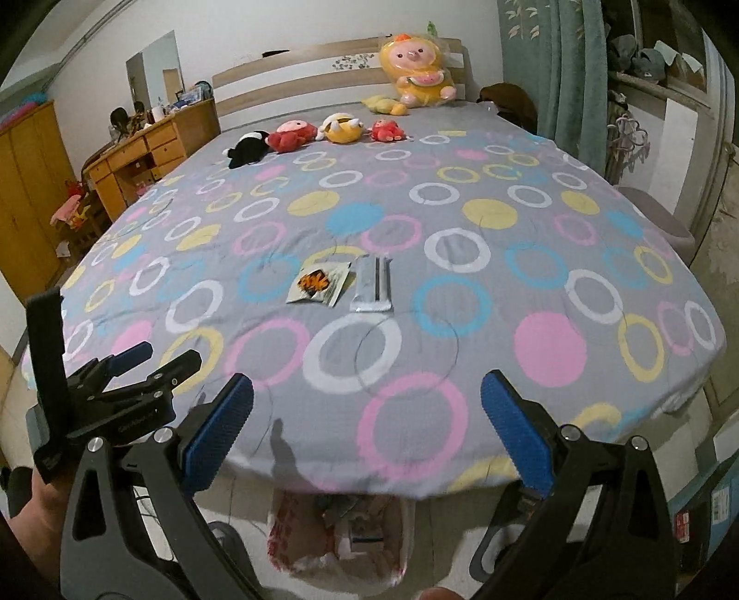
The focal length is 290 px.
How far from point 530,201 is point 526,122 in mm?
1187

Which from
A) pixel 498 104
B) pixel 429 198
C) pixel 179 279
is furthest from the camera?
pixel 498 104

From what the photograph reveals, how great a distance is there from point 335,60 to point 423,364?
1972mm

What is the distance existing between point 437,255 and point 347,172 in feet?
1.325

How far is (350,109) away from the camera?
143.5 cm

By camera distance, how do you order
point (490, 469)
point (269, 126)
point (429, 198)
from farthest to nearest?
point (269, 126) → point (429, 198) → point (490, 469)

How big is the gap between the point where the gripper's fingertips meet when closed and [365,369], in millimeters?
157

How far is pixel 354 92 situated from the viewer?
5.002 feet

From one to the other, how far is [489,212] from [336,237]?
0.283 meters

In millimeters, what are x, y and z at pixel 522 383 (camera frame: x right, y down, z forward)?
(154, 87, 248)

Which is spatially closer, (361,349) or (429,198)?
(361,349)

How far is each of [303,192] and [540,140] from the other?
2.931 ft

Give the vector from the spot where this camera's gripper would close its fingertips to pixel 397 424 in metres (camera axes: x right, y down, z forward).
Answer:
(0.024, 0.079, 0.109)

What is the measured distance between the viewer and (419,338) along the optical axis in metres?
0.302

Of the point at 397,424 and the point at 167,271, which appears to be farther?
the point at 167,271

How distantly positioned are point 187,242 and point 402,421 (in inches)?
22.30

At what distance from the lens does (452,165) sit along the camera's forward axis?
0.653m

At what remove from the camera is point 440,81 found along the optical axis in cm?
122.1

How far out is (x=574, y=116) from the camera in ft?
2.620

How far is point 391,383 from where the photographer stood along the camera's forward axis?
26.6cm

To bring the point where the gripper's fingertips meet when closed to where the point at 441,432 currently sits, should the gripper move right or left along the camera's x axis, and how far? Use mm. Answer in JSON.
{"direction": "right", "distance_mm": 63}

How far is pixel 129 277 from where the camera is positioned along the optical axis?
0.471 meters

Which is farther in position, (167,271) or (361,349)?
(167,271)

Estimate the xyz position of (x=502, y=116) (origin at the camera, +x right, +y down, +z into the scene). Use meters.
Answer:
(0.758, -1.028, 1.249)

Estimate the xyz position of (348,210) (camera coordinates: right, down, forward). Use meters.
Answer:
(-0.041, -0.163, 0.523)

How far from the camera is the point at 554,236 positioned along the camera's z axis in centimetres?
41.4

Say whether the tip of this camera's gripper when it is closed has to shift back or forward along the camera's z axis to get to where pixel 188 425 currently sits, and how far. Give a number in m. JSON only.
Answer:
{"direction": "back", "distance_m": 0.057}
